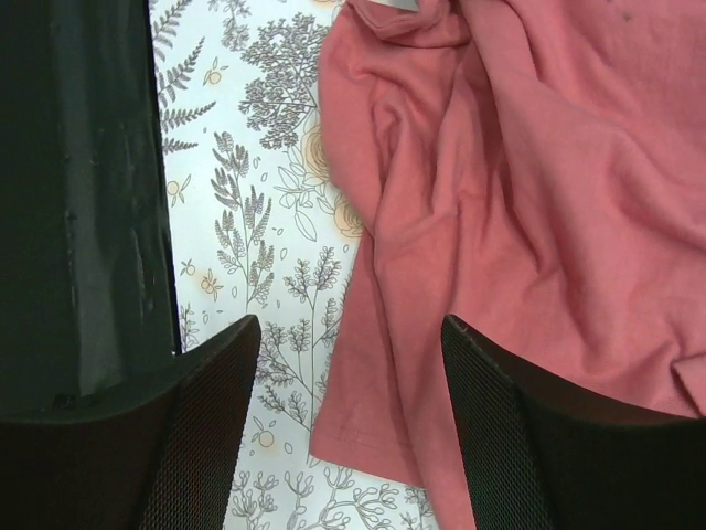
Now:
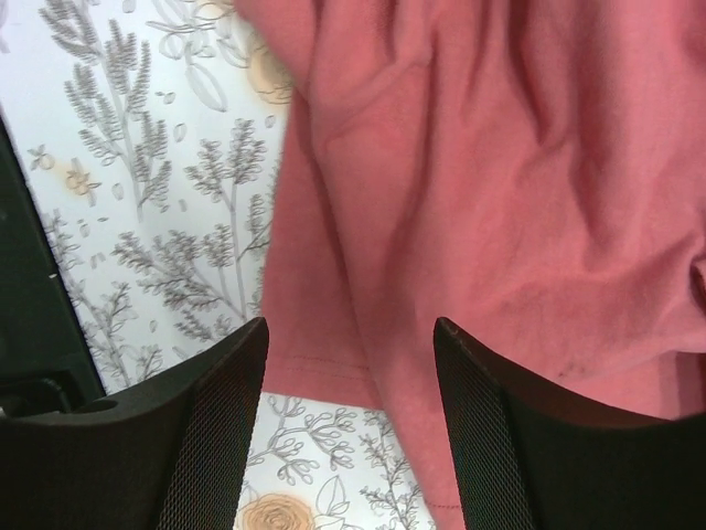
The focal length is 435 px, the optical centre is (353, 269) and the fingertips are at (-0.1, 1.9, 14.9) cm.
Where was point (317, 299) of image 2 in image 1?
[371, 381]
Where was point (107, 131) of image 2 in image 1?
[235, 251]
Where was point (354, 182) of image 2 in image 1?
[403, 291]
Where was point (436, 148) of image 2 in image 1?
[461, 271]
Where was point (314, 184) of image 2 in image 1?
[374, 293]
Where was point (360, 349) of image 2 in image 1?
[403, 427]
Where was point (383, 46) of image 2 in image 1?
[425, 204]
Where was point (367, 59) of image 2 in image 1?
[414, 211]
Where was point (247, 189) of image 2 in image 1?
[325, 294]
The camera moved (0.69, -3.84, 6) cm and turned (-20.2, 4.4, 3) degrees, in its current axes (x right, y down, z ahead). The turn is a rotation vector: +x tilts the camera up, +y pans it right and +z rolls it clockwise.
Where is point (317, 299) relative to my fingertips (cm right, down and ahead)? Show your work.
Match in image 1: (371, 381)
Lens distortion: small
Corrected for the turn = (371, 381) rotated by (20.2, -4.4, -3) degrees = (339, 225)
Shift in y = 225 - 299 = -74 px
Pixels from centre = 225 - 269 = -44 px
Depth = (focal length * move down - pixels from centre * move ahead) / shift = (435 * (-3.84) - (-44) * 6) / (-74) = (-1670.4 - (-264)) / (-74) = -1406.4 / (-74) = 19.0 cm
Right of the camera = (x - centre x) * depth / focal length = (317 - 353) * 19.0 / 435 = -1.6 cm
Down from the camera = (y - centre y) * depth / focal length = (299 - 269) * 19.0 / 435 = 1.3 cm
From the fingertips = (right, down, depth) - fingertips = (-1.6, 1.3, 19.0) - (-0.1, 1.9, 14.9) = (-1.5, -0.6, 4.1) cm
Between the fingers? no
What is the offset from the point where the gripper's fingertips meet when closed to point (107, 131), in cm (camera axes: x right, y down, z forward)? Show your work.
Match in image 1: (235, 251)
Lens distortion: small
Corrected for the turn = (235, 251) rotated by (20.2, -4.4, -3) degrees = (182, 94)
Shift in x = 182 - 107 = 75 px
Pixels from centre = 182 - 353 = -171 px
Depth = (focal length * move right - pixels from centre * move ahead) / shift = (435 * 0.69 - (-171) * 6) / 75 = (300.15 - (-1026)) / 75 = 1326.15 / 75 = 17.7 cm
Right of the camera = (x - centre x) * depth / focal length = (107 - 353) * 17.7 / 435 = -10.0 cm
Down from the camera = (y - centre y) * depth / focal length = (131 - 269) * 17.7 / 435 = -5.6 cm
From the fingertips = (right, down, depth) - fingertips = (-10.0, -5.6, 17.7) - (-0.1, 1.9, 14.9) = (-9.9, -7.5, 2.8) cm
Between the fingers? no
